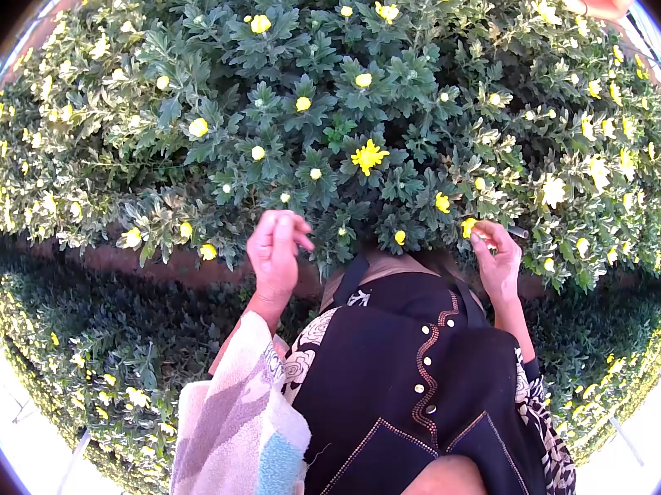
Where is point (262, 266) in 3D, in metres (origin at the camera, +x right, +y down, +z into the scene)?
(-0.089, 0.024, 0.325)

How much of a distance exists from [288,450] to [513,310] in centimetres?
38.6

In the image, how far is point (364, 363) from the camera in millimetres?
219

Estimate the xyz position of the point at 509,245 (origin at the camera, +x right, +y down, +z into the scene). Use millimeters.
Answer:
(277, -5, 324)

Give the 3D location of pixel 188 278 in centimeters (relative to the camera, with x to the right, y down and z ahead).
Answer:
(-81.0, 17.0, 128.4)

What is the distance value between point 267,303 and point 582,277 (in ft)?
2.405

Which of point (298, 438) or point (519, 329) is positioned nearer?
point (298, 438)

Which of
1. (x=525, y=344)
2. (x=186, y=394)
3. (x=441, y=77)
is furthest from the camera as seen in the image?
(x=441, y=77)

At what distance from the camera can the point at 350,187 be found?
495mm

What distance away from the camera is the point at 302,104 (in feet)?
1.116

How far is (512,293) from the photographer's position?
12.93 inches

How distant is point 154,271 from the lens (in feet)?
4.201

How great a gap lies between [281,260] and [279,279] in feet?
0.084

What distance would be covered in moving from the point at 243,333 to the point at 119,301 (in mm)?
943

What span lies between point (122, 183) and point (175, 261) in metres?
0.814

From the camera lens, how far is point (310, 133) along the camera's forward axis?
1.370ft

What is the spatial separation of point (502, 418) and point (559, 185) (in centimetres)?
44.9

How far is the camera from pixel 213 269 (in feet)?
4.033

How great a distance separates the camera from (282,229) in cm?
32.1

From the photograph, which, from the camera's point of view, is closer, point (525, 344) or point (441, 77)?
point (525, 344)

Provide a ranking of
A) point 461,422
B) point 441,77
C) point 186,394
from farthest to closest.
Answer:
1. point 441,77
2. point 186,394
3. point 461,422

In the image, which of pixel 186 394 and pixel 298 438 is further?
pixel 186 394

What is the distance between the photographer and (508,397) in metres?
0.180
